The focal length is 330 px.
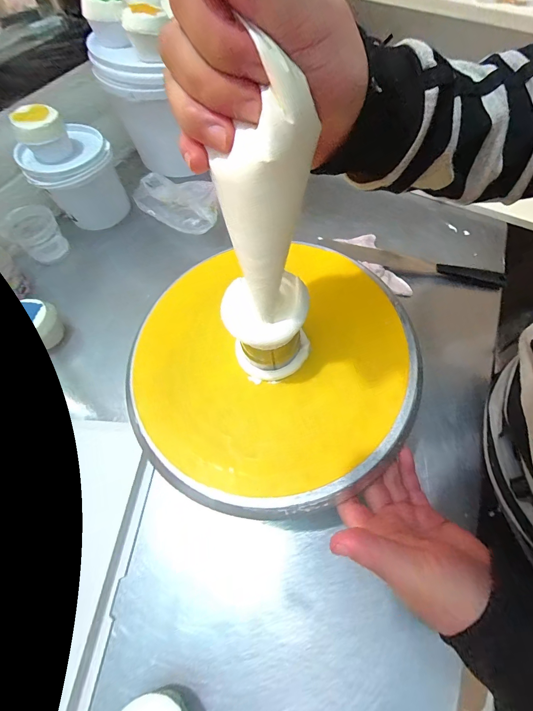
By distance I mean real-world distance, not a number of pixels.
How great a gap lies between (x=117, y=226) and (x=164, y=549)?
50.5cm

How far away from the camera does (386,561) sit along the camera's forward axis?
0.220m

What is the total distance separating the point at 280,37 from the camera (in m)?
0.111

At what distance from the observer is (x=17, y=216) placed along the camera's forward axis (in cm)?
52.5

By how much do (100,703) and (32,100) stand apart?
733 millimetres

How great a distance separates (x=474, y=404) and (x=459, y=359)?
67 millimetres

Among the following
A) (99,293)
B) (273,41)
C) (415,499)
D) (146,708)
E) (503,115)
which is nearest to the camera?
(273,41)

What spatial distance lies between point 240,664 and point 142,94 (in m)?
0.726

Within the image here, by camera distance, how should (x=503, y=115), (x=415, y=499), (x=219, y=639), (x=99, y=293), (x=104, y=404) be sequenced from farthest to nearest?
(x=99, y=293) > (x=104, y=404) > (x=219, y=639) > (x=415, y=499) > (x=503, y=115)

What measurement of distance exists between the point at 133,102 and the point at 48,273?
0.307 meters

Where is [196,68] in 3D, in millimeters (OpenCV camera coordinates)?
(-29, -121, 123)

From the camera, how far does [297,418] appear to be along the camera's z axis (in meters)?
0.310

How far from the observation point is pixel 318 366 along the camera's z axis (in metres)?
0.327

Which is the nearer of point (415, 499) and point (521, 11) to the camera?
point (415, 499)

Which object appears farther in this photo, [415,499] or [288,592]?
[288,592]

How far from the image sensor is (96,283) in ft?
1.877

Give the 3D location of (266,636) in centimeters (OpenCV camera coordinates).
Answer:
(0.7, 26.4, 36.9)

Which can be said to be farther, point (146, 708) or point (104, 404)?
point (104, 404)

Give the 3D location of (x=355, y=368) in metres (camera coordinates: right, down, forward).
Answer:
(0.091, 0.008, 0.320)

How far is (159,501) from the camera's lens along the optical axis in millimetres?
422

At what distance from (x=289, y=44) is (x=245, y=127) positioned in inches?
1.41

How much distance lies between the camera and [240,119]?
134 mm

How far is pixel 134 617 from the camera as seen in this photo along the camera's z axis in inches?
15.17
